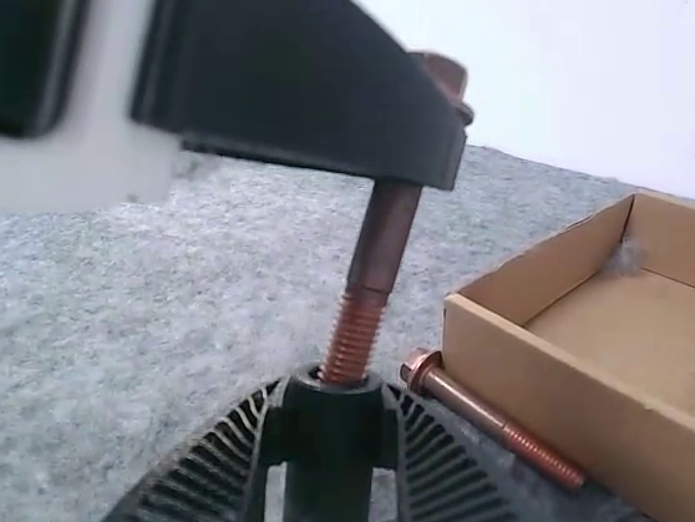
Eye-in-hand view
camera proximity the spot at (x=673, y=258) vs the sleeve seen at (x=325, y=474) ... sleeve seen at (x=325, y=474)
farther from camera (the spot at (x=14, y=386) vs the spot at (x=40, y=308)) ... spot at (x=40, y=308)
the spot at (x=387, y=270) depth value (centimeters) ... 11.7
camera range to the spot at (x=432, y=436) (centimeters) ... 10.4
